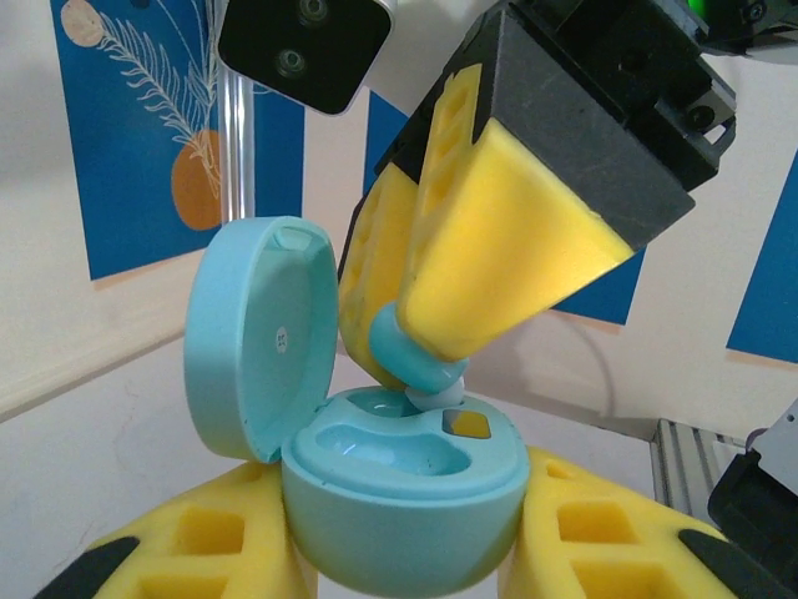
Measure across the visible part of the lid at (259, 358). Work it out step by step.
True size ≈ 3.4 cm
Edge pixels: (255, 459), (265, 218)
Apparent size = √((265 - 255)² + (459 - 218)²) = 241 px
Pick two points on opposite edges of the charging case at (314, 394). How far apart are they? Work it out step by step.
True size ≈ 5.7 cm
Edge pixels: (196, 274), (489, 572)
Apparent size = √((489 - 196)² + (572 - 274)²) = 418 px
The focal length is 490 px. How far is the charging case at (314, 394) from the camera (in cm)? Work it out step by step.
Distance = focal length · true size / apparent size = 490 · 5.7 / 418 = 6.7 cm
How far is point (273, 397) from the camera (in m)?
0.083
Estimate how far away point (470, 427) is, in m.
0.087
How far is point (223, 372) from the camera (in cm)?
6.1
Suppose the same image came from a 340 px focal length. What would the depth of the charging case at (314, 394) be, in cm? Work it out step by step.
Distance = focal length · true size / apparent size = 340 · 5.7 / 418 = 4.6 cm
